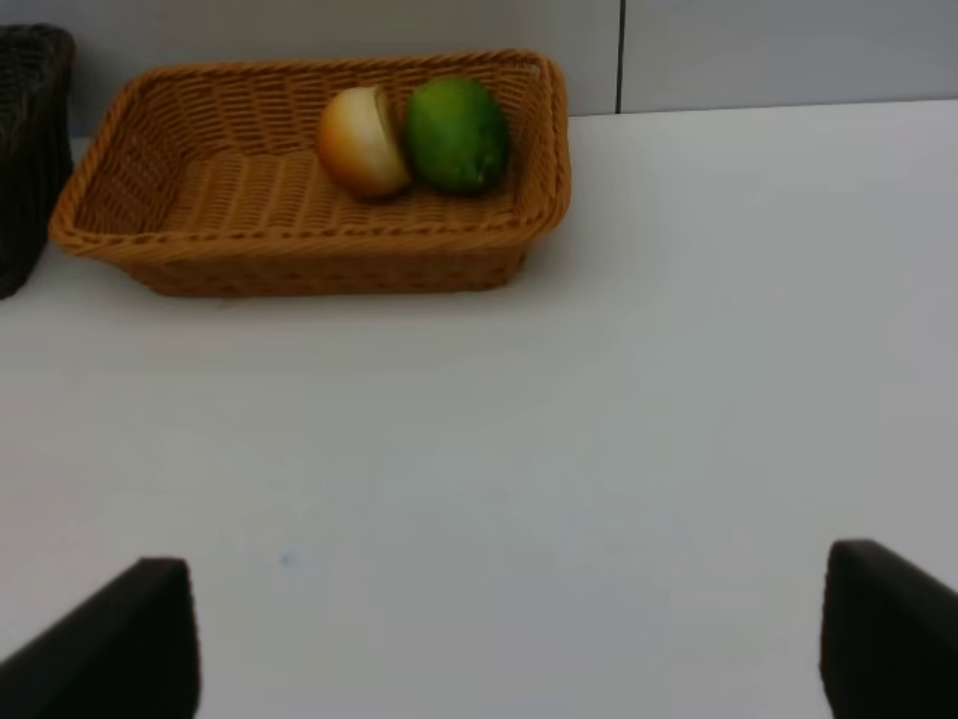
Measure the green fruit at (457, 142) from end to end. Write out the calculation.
Actual size ≈ 6.9 cm
Endpoints: (457, 78), (457, 192)
Apparent size = 192 - 78 = 114 px
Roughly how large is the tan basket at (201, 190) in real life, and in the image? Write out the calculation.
Actual size ≈ 28.9 cm
Endpoints: (64, 189), (570, 166)
Apparent size = √((570 - 64)² + (189 - 166)²) = 507 px
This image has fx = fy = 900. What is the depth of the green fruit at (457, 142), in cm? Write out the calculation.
Distance from the camera = focal length · actual size / apparent size = 900 · 6.9 / 114 = 54.5 cm
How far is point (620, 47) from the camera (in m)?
0.621
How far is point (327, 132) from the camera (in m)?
0.556
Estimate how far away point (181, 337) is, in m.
0.536
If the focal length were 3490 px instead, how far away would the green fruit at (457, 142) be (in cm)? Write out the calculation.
Distance from the camera = focal length · actual size / apparent size = 3490 · 6.9 / 114 = 211.2 cm
